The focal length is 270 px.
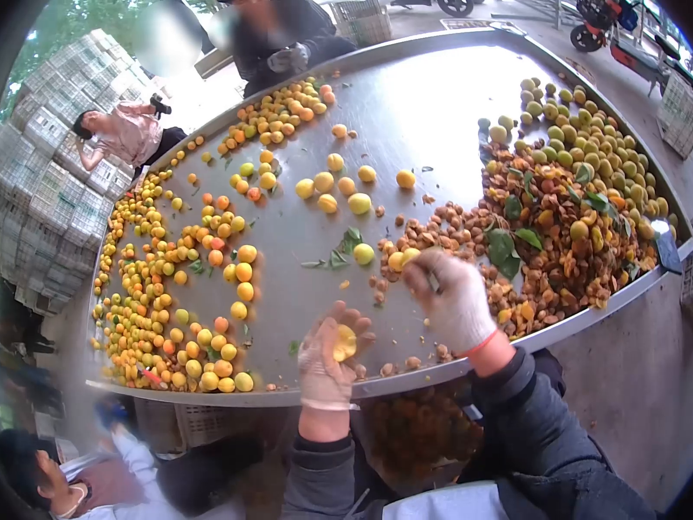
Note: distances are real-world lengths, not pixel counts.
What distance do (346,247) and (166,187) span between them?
88.2 centimetres

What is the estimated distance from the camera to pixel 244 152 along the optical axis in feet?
2.616

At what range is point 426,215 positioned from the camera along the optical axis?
1.638 feet

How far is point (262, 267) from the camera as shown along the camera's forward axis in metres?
0.579

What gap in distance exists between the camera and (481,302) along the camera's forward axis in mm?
259

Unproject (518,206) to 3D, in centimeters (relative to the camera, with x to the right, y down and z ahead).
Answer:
(32.3, -10.1, 41.9)

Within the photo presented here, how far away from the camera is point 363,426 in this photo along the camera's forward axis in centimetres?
55.1

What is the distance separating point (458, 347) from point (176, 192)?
1.043 metres

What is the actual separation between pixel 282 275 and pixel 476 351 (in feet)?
1.367

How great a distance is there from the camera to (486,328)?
25.1 centimetres

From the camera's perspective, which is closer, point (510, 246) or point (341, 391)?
point (341, 391)

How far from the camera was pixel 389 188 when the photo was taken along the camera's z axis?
1.823ft

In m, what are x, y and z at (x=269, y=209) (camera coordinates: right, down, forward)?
(-0.196, -0.128, 0.654)

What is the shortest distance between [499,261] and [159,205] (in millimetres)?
1135

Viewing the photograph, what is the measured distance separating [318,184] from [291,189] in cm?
10.9

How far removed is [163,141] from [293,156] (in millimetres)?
1161

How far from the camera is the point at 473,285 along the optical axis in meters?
0.259

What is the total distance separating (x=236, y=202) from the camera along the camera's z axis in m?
0.709

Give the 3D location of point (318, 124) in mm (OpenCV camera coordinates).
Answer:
(-85, -412, 733)
